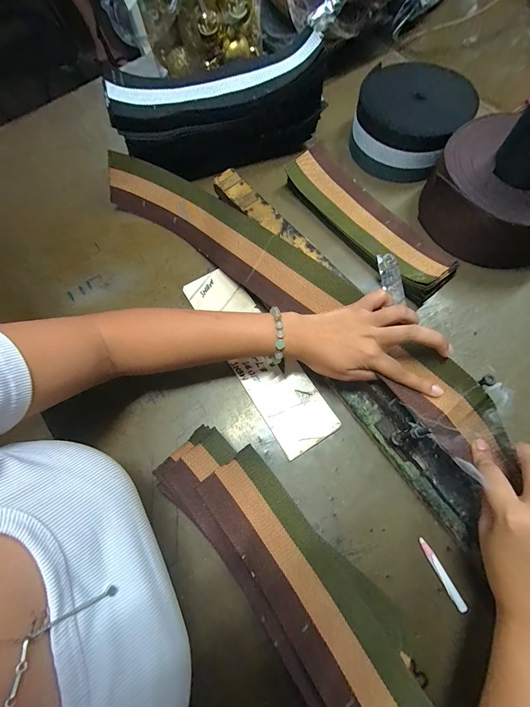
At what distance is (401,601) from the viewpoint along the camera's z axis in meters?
0.304

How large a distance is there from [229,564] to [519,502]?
0.270m

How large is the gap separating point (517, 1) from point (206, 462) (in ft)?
3.644

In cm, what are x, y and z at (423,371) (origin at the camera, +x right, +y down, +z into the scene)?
(16.7, 1.9, 31.6)

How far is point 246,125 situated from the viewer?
0.446 metres

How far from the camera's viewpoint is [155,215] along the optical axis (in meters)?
0.476

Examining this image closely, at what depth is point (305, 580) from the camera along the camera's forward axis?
0.302m

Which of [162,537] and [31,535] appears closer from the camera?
[31,535]

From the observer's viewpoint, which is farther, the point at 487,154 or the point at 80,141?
the point at 80,141

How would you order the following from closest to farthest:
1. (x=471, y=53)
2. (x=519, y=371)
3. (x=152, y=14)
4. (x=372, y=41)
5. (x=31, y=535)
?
(x=31, y=535) → (x=519, y=371) → (x=152, y=14) → (x=372, y=41) → (x=471, y=53)

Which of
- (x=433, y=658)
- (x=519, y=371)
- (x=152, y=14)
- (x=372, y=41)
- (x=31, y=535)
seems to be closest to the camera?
(x=31, y=535)

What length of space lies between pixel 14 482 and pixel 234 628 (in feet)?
0.835

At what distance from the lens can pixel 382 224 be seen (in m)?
0.441

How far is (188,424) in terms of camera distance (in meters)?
0.374

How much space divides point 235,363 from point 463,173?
1.254 feet

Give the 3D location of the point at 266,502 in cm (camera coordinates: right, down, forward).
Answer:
(0.2, 16.2, 32.8)

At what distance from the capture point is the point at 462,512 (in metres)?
0.313

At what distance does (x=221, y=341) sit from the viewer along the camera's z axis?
0.313 m

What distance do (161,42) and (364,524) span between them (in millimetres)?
824

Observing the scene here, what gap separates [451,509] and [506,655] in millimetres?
118

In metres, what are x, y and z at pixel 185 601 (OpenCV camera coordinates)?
(-0.084, 0.260, 0.317)

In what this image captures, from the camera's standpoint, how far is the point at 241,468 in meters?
0.330

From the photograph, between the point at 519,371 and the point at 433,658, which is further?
the point at 519,371
